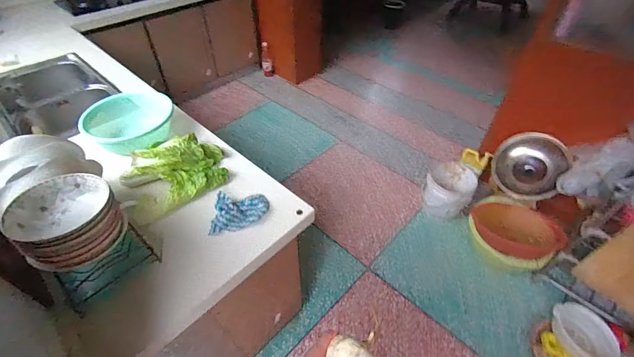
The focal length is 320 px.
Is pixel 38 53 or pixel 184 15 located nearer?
pixel 38 53

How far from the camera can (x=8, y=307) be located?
0.58 meters

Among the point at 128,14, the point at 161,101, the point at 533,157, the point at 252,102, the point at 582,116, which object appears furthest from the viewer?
the point at 252,102

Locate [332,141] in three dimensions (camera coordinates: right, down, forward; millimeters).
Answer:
(115, -271, 2358)

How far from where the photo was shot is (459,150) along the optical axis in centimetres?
240.9

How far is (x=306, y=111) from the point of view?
2.67 metres

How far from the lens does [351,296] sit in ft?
5.09

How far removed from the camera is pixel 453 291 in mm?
1610

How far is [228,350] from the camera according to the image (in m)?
1.39

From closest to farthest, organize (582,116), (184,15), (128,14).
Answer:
(582,116) → (128,14) → (184,15)

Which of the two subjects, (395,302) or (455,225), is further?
(455,225)

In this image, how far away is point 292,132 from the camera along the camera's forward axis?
7.985 ft

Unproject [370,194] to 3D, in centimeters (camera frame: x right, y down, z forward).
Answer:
(33.8, 10.3, 203.5)

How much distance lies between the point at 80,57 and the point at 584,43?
2.37 m

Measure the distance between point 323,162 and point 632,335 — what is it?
5.862 feet

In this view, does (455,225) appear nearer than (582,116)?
No

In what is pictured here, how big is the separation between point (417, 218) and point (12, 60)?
2.21 meters

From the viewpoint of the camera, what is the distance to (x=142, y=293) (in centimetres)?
77.3

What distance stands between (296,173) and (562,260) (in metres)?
1.50

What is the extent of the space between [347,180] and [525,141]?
1032 millimetres

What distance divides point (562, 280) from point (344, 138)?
1534 millimetres

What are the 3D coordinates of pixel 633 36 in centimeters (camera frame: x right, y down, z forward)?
(130.5, -58.5, 131.8)

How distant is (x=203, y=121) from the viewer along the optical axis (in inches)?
109.73
